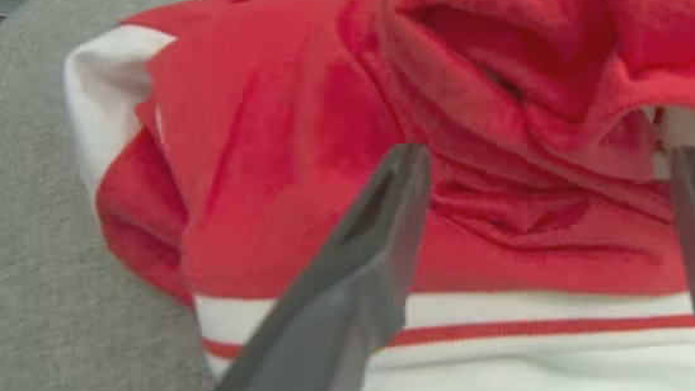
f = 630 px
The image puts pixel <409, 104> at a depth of 13.3 cm.
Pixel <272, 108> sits 15.3 cm from the camera.
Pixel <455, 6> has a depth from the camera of 10.5 cm.
